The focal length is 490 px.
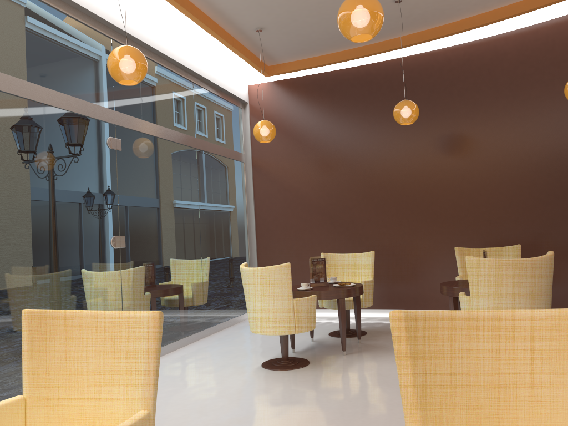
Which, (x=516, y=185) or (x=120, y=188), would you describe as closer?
(x=120, y=188)

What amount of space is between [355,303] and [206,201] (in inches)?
97.9

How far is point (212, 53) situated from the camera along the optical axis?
6.90 metres

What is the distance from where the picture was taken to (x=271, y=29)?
21.3 ft

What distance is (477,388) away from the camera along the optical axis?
5.08 ft

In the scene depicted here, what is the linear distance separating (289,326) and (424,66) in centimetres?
452

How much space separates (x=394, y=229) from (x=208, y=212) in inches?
107

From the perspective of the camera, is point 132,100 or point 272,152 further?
point 272,152

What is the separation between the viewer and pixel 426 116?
7.08 m

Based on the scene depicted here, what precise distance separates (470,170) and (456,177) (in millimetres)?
205

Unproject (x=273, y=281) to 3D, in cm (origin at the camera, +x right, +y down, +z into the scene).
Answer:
(-10, 63, 453)

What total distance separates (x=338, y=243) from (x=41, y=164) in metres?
4.58

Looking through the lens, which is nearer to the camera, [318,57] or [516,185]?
[516,185]

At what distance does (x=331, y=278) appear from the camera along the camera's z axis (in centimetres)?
577

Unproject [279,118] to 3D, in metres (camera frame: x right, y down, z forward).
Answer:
(-0.08, -1.53, 7.98)

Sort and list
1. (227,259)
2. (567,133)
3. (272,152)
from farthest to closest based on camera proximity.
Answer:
(272,152) → (227,259) → (567,133)

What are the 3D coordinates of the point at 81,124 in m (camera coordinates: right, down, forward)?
(-1.89, -0.82, 4.58)

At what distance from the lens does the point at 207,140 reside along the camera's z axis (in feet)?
22.6

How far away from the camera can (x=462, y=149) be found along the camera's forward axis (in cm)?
683

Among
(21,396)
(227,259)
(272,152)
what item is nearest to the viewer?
(21,396)

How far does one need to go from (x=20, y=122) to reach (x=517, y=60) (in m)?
5.89

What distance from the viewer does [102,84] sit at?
16.1 ft

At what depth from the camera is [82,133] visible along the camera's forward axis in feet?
15.1
